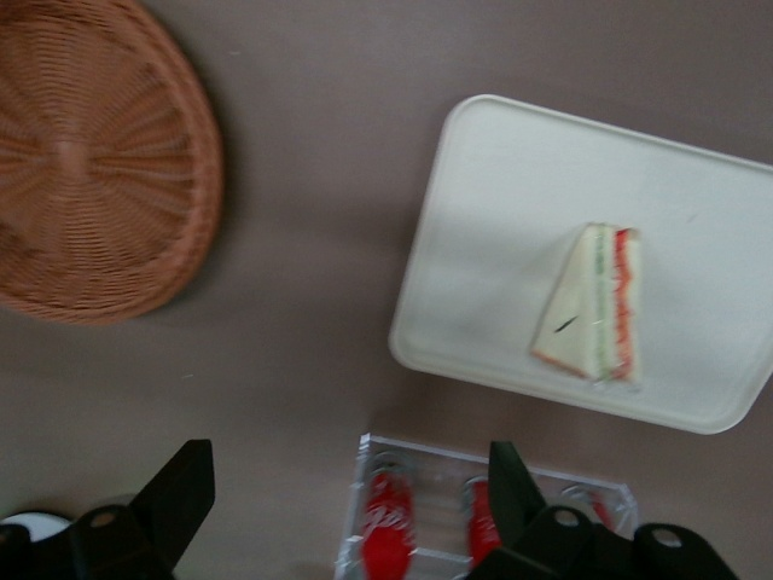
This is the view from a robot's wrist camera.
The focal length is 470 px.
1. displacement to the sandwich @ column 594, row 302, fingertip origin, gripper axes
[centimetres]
19.0 centimetres to the right, 0.7 centimetres up and 24.1 centimetres forward, gripper frame.
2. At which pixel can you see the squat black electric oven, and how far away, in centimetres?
This photo doesn't show any squat black electric oven.
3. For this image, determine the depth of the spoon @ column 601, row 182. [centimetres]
I'd need a view that shows the spoon, and this one doesn't.
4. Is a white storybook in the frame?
no
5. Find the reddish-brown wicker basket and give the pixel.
column 89, row 163
